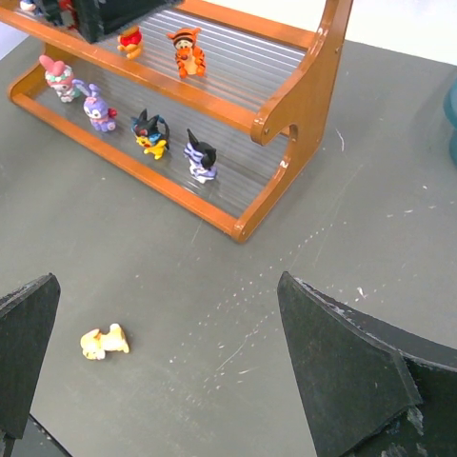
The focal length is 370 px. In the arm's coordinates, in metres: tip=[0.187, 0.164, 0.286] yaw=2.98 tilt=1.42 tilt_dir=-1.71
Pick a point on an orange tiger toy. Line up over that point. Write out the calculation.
Orange tiger toy: pixel (188, 56)
Where the gripper would land: (217, 389)
Offset right in the picture ≈ 0.000 m
Offset up in the picture ≈ 0.291 m
Picture right, in the arm's axes = (cos(yaw), sin(yaw)) = (cos(2.98), sin(2.98)) = (-0.987, 0.161)
Picture up, in the arm's axes = (-sin(yaw), cos(yaw)) = (-0.161, -0.987)
Move = offset right × picture right + offset up × picture up = 0.000 × (-0.987, 0.161) + 0.291 × (-0.161, -0.987) = (-0.047, -0.287) m
New position = tip + move = (0.187, 0.164) + (-0.047, -0.287) = (0.140, -0.123) m
Length of the move = √((-0.047)² + (-0.287)²) = 0.291 m
Lined up to begin with (within 0.02 m)? 0.291 ≥ 0.02, so no
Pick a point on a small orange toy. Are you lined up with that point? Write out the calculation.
Small orange toy: pixel (131, 38)
Where the gripper would land: (217, 389)
Offset right in the picture ≈ -0.063 m
Offset up in the picture ≈ 0.338 m
Picture right, in the arm's axes = (cos(yaw), sin(yaw)) = (cos(2.98), sin(2.98)) = (-0.987, 0.161)
Picture up, in the arm's axes = (-sin(yaw), cos(yaw)) = (-0.161, -0.987)
Move = offset right × picture right + offset up × picture up = -0.063 × (-0.987, 0.161) + 0.338 × (-0.161, -0.987) = (0.008, -0.344) m
New position = tip + move = (0.187, 0.164) + (0.008, -0.344) = (0.195, -0.180) m
Length of the move = √(0.008² + (-0.344)²) = 0.344 m
Lined up (within 0.02 m)? 0.344 ≥ 0.02, so no
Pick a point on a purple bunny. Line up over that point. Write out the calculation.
Purple bunny: pixel (102, 116)
Where the gripper would land: (217, 389)
Offset right in the picture ≈ -0.143 m
Offset up in the picture ≈ 0.366 m
Picture right, in the arm's axes = (cos(yaw), sin(yaw)) = (cos(2.98), sin(2.98)) = (-0.987, 0.161)
Picture up, in the arm's axes = (-sin(yaw), cos(yaw)) = (-0.161, -0.987)
Move = offset right × picture right + offset up × picture up = -0.143 × (-0.987, 0.161) + 0.366 × (-0.161, -0.987) = (0.082, -0.384) m
New position = tip + move = (0.187, 0.164) + (0.082, -0.384) = (0.269, -0.220) m
Length of the move = √(0.082² + (-0.384)²) = 0.393 m
Lined up to begin with (within 0.02 m)? 0.393 ≥ 0.02, so no
